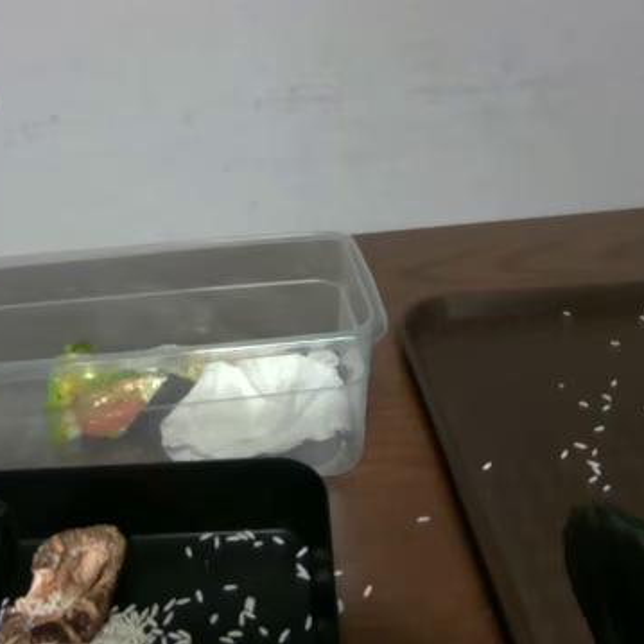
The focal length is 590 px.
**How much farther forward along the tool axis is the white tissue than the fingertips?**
17.3 cm ahead.

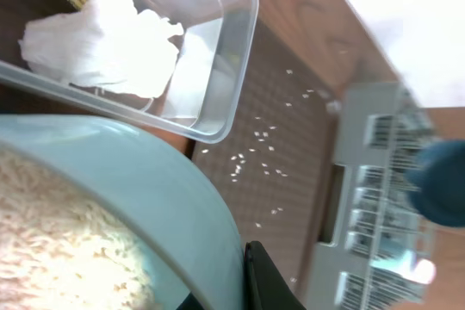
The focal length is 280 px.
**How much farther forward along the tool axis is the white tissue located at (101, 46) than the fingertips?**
14.0 cm ahead.

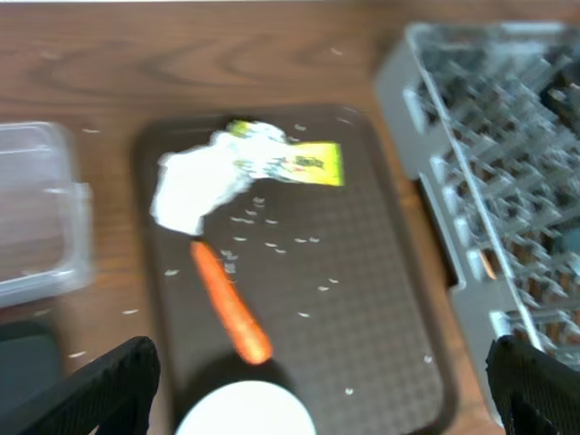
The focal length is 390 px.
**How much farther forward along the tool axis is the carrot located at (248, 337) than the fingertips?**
21.6 cm ahead.

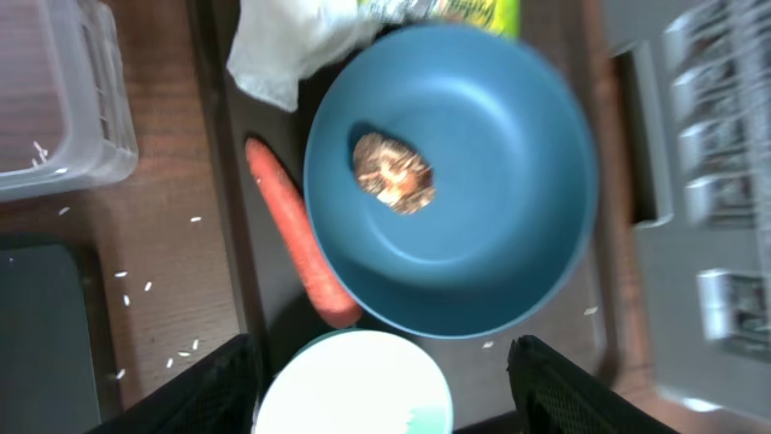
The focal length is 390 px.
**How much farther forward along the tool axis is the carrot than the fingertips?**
12.9 cm ahead.

